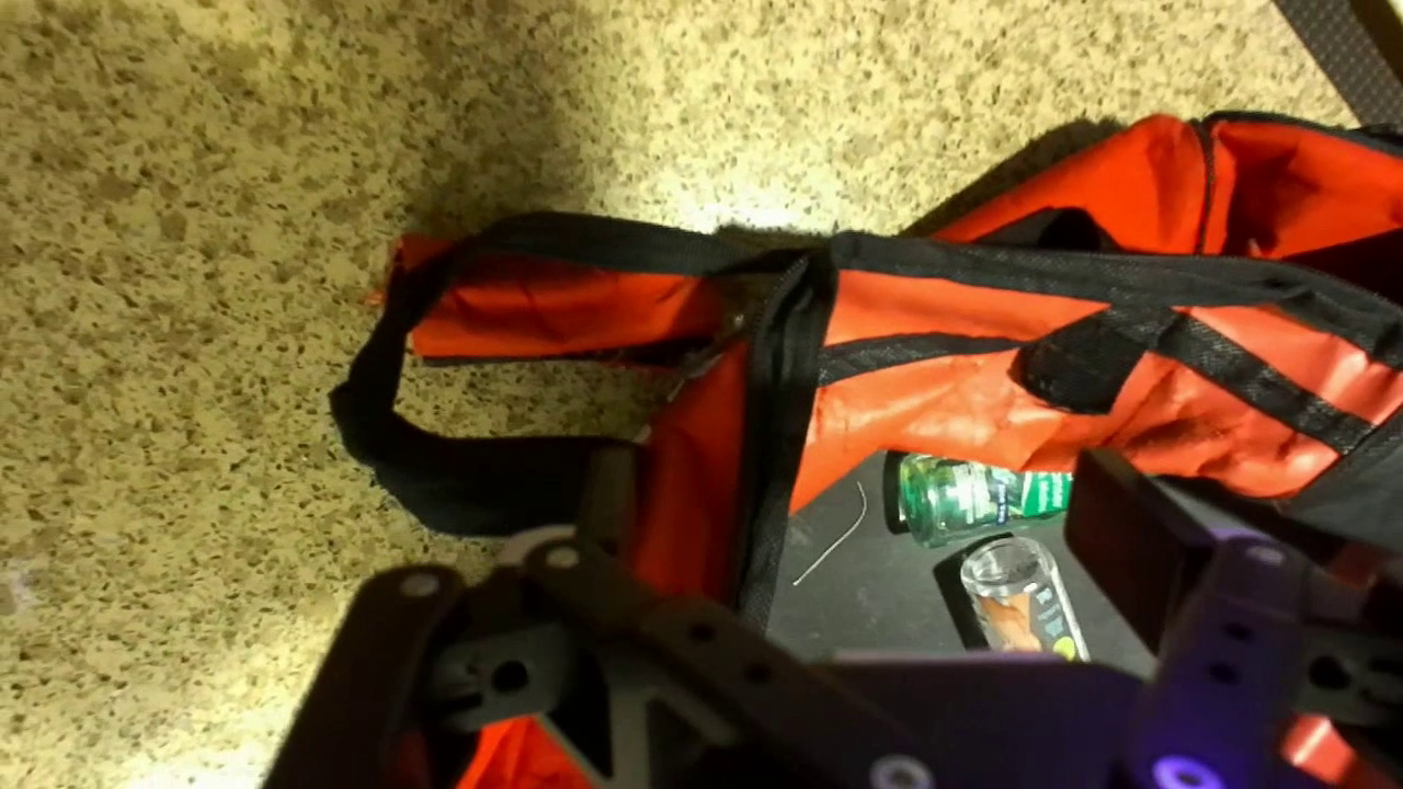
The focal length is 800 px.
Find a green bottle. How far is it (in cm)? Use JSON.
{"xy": [961, 500], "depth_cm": 29.4}
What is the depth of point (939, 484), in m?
0.29
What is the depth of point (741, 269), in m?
0.26
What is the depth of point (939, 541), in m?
0.30
